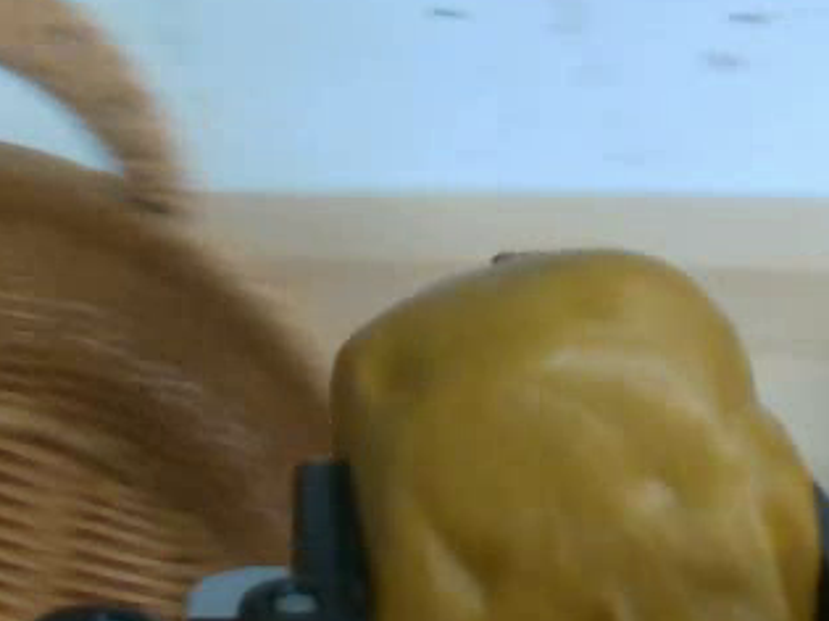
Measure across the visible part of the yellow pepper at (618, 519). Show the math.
Actual size ~ 4.3 cm
Edges: (361, 519), (817, 519)
Apparent size = 817 - 361 = 456 px
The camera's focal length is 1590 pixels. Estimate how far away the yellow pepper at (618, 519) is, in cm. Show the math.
Distance = focal length * actual size / apparent size = 1590 * 4.3 / 456 = 15.0 cm
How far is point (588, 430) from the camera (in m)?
0.15
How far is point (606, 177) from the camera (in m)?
0.44
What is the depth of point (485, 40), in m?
0.47
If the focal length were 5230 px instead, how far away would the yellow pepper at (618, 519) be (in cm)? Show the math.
Distance = focal length * actual size / apparent size = 5230 * 4.3 / 456 = 49.3 cm
